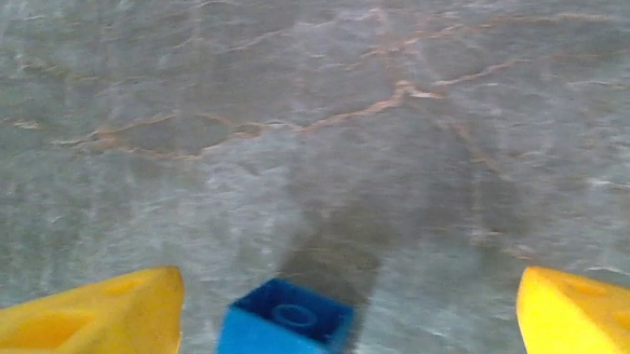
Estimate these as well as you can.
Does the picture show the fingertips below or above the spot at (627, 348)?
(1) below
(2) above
(2) above
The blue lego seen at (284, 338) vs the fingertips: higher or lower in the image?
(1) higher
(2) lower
(2) lower
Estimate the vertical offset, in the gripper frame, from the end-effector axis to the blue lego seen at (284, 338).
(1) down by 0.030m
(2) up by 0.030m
(1) down by 0.030m
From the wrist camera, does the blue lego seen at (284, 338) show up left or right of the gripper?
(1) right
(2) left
(2) left
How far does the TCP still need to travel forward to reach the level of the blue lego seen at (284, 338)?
0.010m
